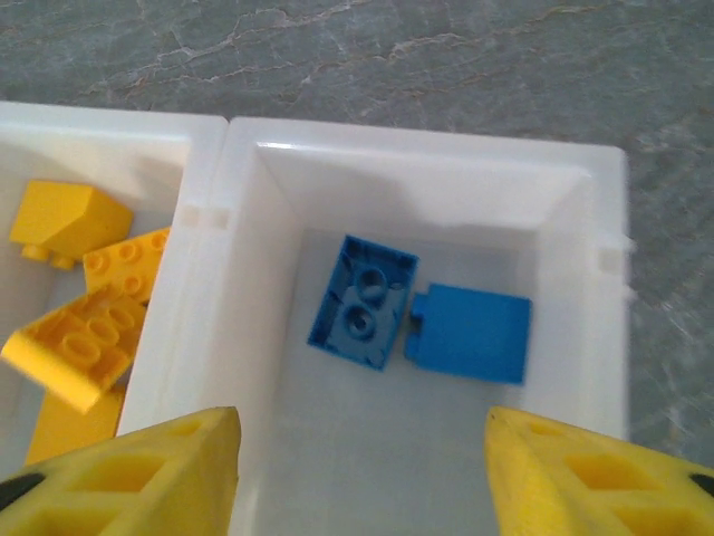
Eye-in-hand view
Suppose the gripper picks items starting from the bottom of the frame and working up. Which of the blue lego brick located at (355, 326) or the yellow-orange lego located at (65, 220) does it pick second? Answer: the yellow-orange lego
If the robot must leave behind whichever item appears nearer the top of the photo, which of the blue lego brick located at (355, 326) or the yellow-orange lego located at (65, 220) does it take? Answer: the blue lego brick
If a divider were set up midway between the blue lego brick located at (355, 326) and the yellow brick located at (127, 265), which compartment would the blue lego brick located at (355, 326) end up in, from the camera's view: left or right? Answer: right
Suppose the robot spins its wrist half a turn around the camera's viewing axis. Would the blue lego brick located at (355, 326) then appear left or right of the yellow brick located at (127, 265)? Answer: left
